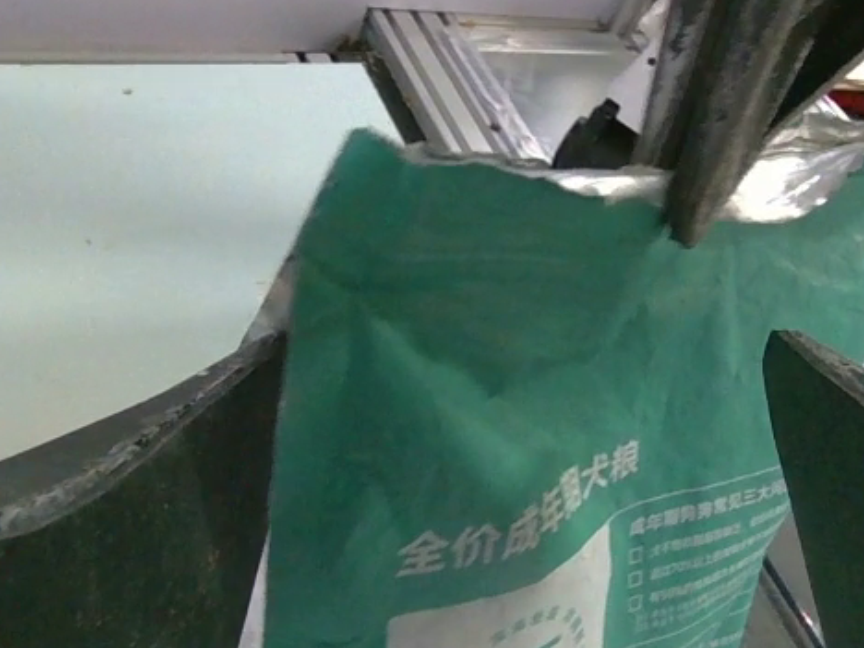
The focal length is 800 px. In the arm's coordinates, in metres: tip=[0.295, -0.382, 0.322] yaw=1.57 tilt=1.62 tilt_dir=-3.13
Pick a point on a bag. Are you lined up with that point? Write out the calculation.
Bag: at (528, 490)
Where the gripper would land if lowered straight down: (534, 342)
Gap right in the image ≈ 0.002 m
Gap up in the image ≈ -0.025 m
Image right, in the arm's axes = (cos(yaw), sin(yaw)) = (cos(1.57), sin(1.57)) = (0.001, 1.000)
Image up, in the arm's axes = (-sin(yaw), cos(yaw)) = (-1.000, 0.001)
Move = gap right × image right + gap up × image up = 0.002 × (0.001, 1.000) + (-0.025) × (-1.000, 0.001) = (0.025, 0.002) m
Goal = tip + move = (0.295, -0.382) + (0.025, 0.002) = (0.320, -0.380) m
Distance to move = √(0.025² + 0.002²) = 0.025 m
Lined up (within 0.02 m)? 0.025 ≥ 0.02, so no
